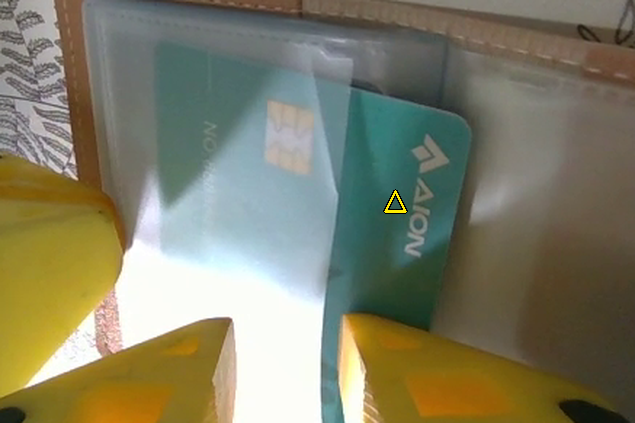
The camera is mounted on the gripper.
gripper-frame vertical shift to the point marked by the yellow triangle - 3 cm up
